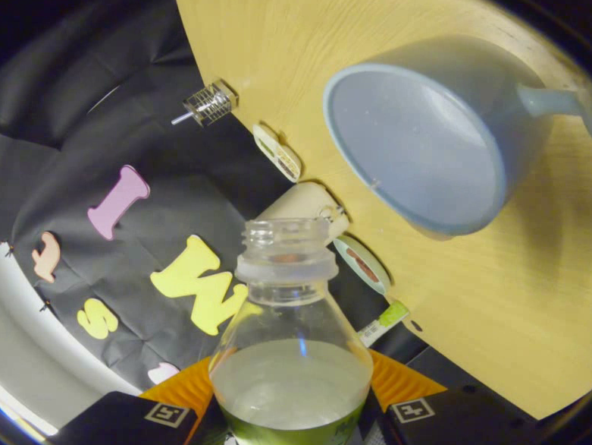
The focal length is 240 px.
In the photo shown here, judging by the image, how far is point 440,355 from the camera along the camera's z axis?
0.775 meters

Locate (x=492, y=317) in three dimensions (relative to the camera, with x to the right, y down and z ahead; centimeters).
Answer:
(30.6, 15.6, 25.4)

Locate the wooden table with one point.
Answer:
(529, 301)

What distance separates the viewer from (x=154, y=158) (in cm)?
67.9

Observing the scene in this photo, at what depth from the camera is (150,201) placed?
698 millimetres

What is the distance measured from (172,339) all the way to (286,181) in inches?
29.82

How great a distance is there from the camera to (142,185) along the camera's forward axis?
689mm

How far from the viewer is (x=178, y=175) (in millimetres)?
695

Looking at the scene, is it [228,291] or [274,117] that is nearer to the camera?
[274,117]

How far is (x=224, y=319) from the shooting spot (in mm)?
762

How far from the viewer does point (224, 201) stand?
0.719 meters

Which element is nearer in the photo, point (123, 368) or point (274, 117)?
point (274, 117)

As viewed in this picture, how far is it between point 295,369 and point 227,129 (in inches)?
30.01

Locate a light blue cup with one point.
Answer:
(423, 143)

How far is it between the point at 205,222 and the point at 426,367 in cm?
111.0

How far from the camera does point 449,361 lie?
2.360ft

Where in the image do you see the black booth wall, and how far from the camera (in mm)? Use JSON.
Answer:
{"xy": [104, 143], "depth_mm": 645}

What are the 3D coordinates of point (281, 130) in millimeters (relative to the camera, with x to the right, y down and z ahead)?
(-28, -213, 459)

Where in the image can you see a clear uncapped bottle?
[290,362]

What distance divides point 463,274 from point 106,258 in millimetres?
1047
